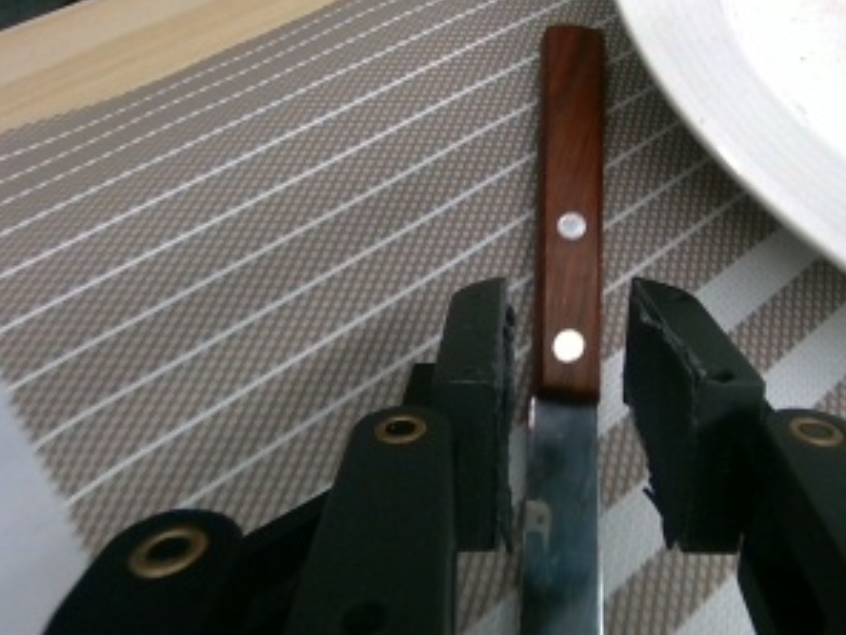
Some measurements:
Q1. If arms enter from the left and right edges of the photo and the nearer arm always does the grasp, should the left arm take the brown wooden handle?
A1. no

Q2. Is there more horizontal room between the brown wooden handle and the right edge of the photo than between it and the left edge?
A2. no

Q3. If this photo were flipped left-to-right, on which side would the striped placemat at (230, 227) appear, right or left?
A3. right

